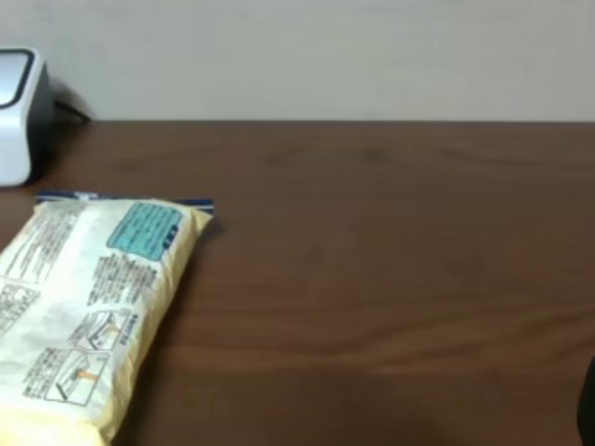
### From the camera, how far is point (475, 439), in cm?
28.3 centimetres

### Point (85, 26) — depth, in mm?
550 millimetres

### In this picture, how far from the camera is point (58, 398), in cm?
24.6 centimetres

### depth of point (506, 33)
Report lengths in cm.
56.7 centimetres

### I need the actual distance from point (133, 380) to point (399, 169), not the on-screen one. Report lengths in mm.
321 millimetres

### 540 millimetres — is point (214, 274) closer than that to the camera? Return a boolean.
True

